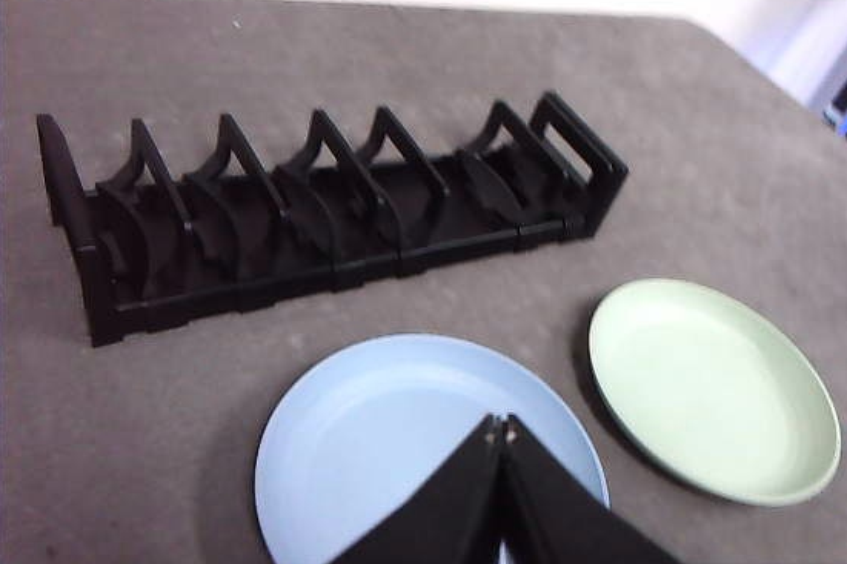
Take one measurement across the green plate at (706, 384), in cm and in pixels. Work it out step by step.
Real size ≈ 19.9 cm
Opposite edges: (595, 313), (833, 472)
Size in the image = √((833 - 595)² + (472 - 313)²) = 286 px
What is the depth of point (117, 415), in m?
0.382
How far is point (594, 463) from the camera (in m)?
0.430
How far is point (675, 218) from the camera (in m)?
0.699
